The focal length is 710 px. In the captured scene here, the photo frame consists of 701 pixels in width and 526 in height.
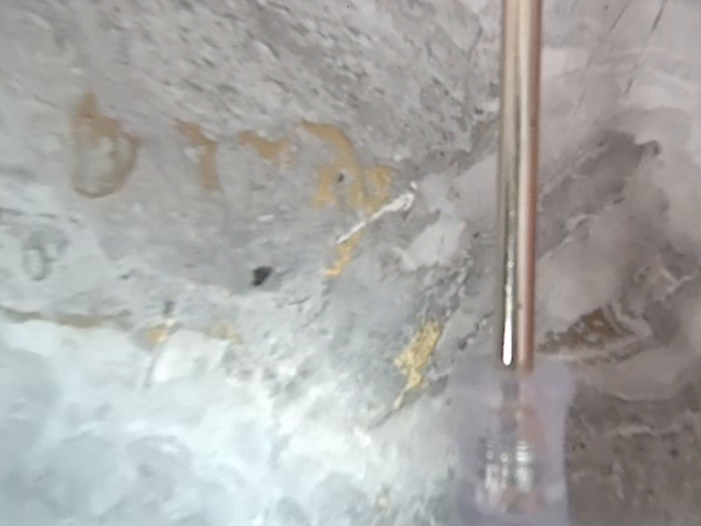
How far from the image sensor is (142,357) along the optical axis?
13.7cm

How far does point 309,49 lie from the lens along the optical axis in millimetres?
118

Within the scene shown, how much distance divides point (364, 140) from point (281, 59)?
0.062 ft

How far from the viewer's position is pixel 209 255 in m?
0.130

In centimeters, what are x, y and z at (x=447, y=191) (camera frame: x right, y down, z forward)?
(1.6, -1.1, 11.5)

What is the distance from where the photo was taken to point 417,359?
12.1cm

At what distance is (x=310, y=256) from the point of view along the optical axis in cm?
12.4

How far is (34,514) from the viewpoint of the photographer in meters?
0.149

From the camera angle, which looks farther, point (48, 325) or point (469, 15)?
point (48, 325)

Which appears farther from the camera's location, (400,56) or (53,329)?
(53,329)

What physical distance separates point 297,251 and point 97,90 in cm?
4.4

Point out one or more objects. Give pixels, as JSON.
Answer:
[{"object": "clear-handled screwdriver", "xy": [517, 67]}]

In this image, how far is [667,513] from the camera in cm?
11.2

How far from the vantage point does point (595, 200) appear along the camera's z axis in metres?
0.108

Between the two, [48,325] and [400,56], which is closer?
[400,56]

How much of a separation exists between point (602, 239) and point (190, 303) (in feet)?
0.236

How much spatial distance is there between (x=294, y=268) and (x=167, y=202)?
0.082 ft

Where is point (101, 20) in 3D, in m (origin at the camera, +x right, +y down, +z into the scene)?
(-0.041, -0.040, 0.129)
